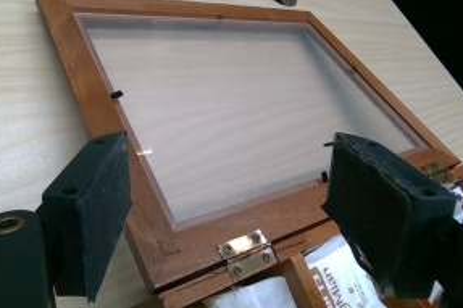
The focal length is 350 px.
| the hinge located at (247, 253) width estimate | 1.5 centimetres |
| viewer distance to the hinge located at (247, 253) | 14.5 centimetres |
